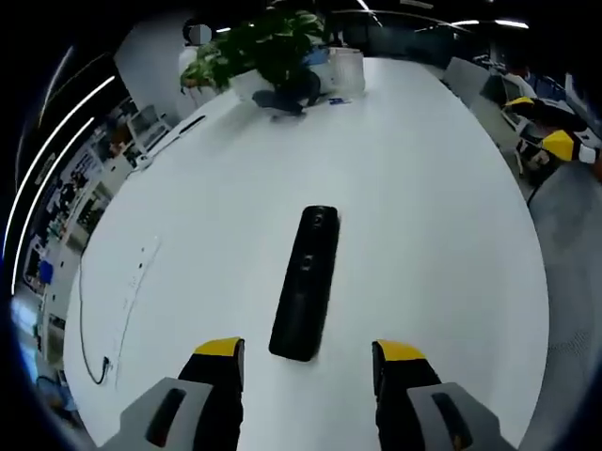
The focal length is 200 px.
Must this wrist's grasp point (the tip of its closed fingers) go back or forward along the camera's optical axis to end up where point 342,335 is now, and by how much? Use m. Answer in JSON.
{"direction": "forward", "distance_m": 0.026}

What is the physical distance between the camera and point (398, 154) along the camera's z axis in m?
0.251

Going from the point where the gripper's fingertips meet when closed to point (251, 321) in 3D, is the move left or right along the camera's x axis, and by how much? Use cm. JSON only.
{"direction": "left", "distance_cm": 5.3}

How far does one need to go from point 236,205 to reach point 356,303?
0.640ft

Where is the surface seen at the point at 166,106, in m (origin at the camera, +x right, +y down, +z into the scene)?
(-1.714, -1.598, 1.466)

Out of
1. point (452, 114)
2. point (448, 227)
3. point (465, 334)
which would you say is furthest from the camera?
point (452, 114)

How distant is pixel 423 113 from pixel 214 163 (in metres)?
0.450

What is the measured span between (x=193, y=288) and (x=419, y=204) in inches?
11.04

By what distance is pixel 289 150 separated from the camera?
29.6 centimetres

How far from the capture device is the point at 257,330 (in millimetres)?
165

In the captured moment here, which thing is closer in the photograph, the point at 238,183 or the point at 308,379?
the point at 308,379

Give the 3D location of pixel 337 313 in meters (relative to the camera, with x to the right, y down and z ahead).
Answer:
(0.022, 0.062, 0.162)

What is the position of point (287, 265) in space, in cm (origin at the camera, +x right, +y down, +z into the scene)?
(-2.4, 2.4, 19.3)

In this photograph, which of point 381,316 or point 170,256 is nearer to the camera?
point 381,316

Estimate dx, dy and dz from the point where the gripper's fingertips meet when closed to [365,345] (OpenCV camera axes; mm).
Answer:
(47, 35, 19)

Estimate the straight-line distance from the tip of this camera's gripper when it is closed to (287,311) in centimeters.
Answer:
3.8

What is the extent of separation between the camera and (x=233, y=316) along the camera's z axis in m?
0.175

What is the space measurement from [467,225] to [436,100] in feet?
1.448

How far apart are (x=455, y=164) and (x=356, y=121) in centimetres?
19.4

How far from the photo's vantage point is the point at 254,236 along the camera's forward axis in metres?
0.219

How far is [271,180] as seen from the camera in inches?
10.37

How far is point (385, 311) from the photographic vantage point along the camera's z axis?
15.4 cm

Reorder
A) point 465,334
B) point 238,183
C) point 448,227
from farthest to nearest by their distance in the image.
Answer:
point 238,183
point 448,227
point 465,334

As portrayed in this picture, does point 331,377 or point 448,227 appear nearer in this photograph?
point 331,377

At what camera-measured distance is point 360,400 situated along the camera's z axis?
0.119 meters

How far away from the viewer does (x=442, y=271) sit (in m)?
0.159

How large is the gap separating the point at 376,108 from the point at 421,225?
309 millimetres
